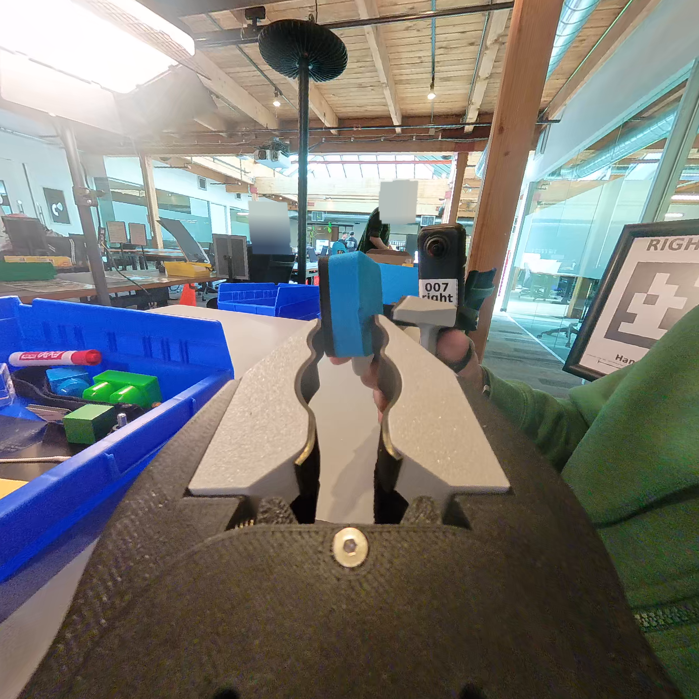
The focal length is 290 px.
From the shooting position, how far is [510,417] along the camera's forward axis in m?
0.321

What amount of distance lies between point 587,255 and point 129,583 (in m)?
4.840

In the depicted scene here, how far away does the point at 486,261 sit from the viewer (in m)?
1.594

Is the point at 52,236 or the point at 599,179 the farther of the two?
the point at 599,179

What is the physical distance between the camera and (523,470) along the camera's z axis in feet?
0.218

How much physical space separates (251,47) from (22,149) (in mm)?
4147

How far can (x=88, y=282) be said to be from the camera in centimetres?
181.1

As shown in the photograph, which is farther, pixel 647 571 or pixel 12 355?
pixel 12 355

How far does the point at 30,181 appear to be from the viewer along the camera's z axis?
482.6 centimetres

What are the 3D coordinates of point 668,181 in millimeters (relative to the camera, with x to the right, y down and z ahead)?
(2311, -1221, 2126)

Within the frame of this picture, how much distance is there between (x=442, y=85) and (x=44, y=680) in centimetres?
589.6

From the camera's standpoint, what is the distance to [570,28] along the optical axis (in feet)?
6.801

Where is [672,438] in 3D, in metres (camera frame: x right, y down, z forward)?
(0.215, 0.059, 0.196)

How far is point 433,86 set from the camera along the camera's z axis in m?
4.223

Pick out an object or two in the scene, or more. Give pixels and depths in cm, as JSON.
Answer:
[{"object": "blue bin", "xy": [113, 473], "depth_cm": 19.1}, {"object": "framed sign", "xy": [643, 295], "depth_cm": 54.0}]

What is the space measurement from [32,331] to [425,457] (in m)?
0.495

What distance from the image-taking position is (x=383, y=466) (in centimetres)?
7.7

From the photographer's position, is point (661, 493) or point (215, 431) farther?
point (661, 493)
